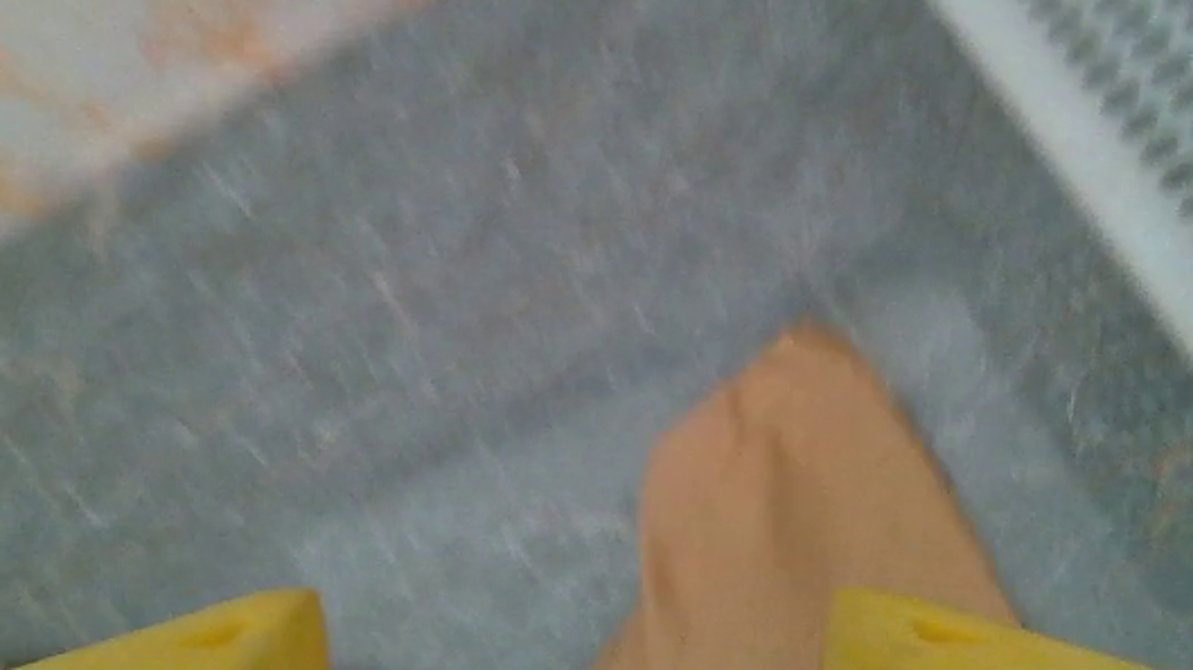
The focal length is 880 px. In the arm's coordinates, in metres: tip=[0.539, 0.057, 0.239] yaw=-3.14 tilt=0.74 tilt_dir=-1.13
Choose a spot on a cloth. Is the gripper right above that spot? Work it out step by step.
Cloth: pixel (794, 490)
Going straight down, the gripper lands at: (805, 527)
Gap right in the picture ≈ -0.003 m
Gap up in the picture ≈ 0.012 m
Picture right, in the arm's axes = (cos(yaw), sin(yaw)) = (cos(-3.14), sin(-3.14)) = (-1.000, -0.002)
Picture up, in the arm's axes = (-sin(yaw), cos(yaw)) = (0.002, -1.000)
Move = gap right × picture right + gap up × picture up = -0.003 × (-1.000, -0.002) + 0.012 × (0.002, -1.000) = (0.003, -0.012) m
Target = tip + move = (0.539, 0.057) + (0.003, -0.012) = (0.542, 0.045) m
Distance to move = √(0.003² + (-0.012)²) = 0.012 m
Lined up (within 0.02 m)? 0.012 < 0.02, so yes
